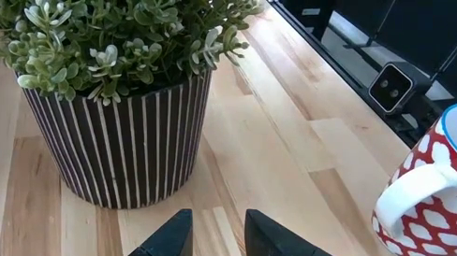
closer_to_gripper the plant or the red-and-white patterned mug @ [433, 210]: the plant
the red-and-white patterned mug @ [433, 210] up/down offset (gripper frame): down: 1.4 inches
